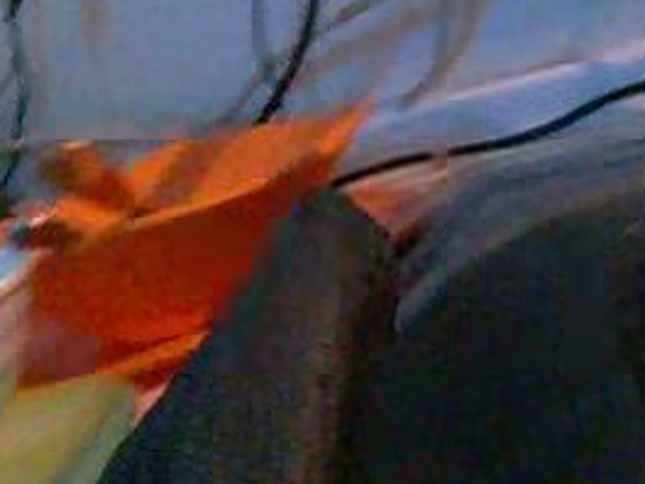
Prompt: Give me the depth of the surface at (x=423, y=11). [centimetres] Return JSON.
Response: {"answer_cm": 52}

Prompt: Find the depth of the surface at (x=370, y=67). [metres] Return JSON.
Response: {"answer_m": 0.55}

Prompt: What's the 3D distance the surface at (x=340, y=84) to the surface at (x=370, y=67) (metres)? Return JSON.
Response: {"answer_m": 0.02}

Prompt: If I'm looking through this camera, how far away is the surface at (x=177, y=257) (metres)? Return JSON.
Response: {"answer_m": 0.37}

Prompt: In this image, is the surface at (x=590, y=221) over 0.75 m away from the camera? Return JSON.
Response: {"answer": false}

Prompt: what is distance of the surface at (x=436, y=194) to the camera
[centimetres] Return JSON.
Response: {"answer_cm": 49}

